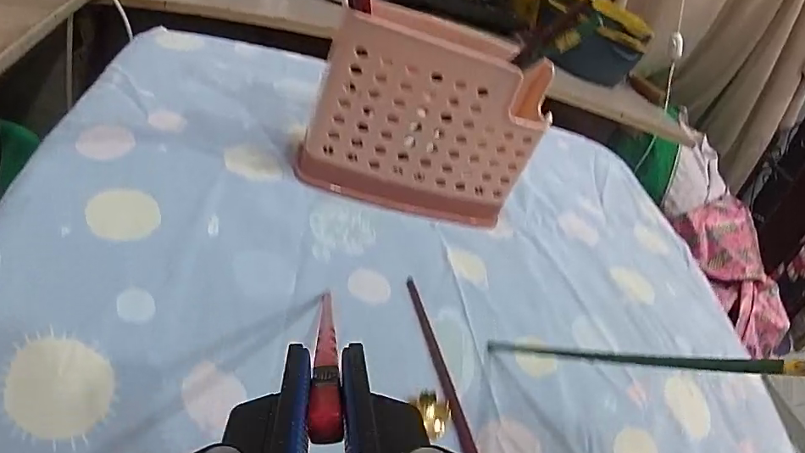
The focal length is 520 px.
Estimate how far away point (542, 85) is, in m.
0.410
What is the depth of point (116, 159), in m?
0.378
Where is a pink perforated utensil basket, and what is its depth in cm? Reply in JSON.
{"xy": [430, 121], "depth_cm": 38.1}
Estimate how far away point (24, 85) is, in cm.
67.5
